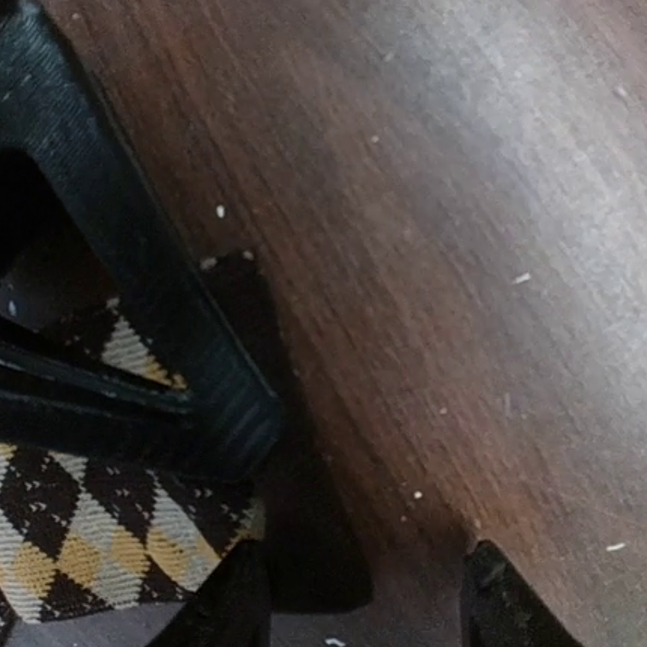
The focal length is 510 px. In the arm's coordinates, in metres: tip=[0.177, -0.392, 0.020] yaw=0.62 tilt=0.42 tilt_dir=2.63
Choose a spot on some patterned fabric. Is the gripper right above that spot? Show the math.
Patterned fabric: pixel (42, 536)
Going straight down, the gripper lands at: (373, 541)
Gap right in the picture ~ -0.085 m
Gap up in the picture ~ -0.008 m
Picture right, in the arm's axes = (cos(yaw), sin(yaw)) = (cos(0.62), sin(0.62)) = (0.814, 0.581)
Picture up, in the arm's axes = (-sin(yaw), cos(yaw)) = (-0.581, 0.814)
Move = gap right * picture right + gap up * picture up = -0.085 * (0.814, 0.581) + (-0.008) * (-0.581, 0.814) = (-0.065, -0.056) m
Goal = tip + move = (0.177, -0.392) + (-0.065, -0.056) = (0.112, -0.448) m
Length of the move = sqrt((-0.065)**2 + (-0.056)**2) = 0.086 m
Lined up (within 0.02 m)? 0.086 >= 0.02, so no
